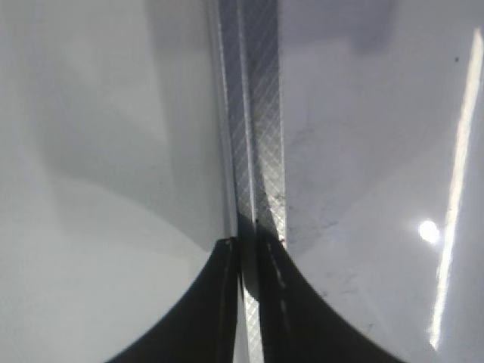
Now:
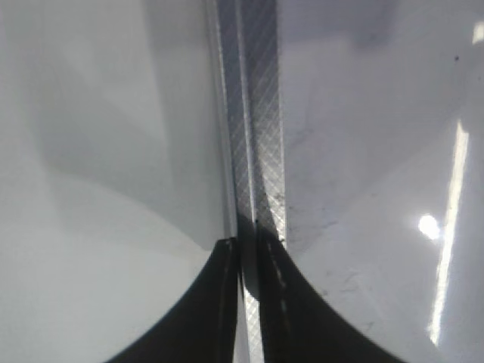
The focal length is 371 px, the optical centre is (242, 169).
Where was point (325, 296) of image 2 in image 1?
[325, 296]
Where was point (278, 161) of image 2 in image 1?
[279, 161]
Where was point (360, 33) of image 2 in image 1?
[359, 37]
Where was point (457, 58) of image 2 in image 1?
[456, 59]
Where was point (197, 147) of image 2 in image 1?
[197, 148]
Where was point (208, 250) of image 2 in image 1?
[208, 250]
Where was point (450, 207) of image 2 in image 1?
[450, 208]
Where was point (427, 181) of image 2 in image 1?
[425, 183]
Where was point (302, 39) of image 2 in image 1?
[303, 42]
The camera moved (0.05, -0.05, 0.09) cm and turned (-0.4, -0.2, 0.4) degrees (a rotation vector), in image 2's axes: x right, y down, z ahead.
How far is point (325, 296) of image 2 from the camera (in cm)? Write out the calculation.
Same point in image 1: (325, 296)
Lens distortion: small
Corrected for the turn = (325, 296) rotated by (0.4, 0.2, -0.4) degrees = (327, 293)
Shift in y = 293 − 296 = -3 px, too small to triangulate
Depth by eye ≈ 13.4 cm
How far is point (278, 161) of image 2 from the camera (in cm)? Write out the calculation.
Same point in image 1: (279, 161)
Lens distortion: small
Corrected for the turn = (279, 161) rotated by (0.4, 0.2, -0.4) degrees = (280, 158)
Shift in y = 158 − 161 = -3 px, too small to triangulate
Depth by eye ≈ 10.9 cm
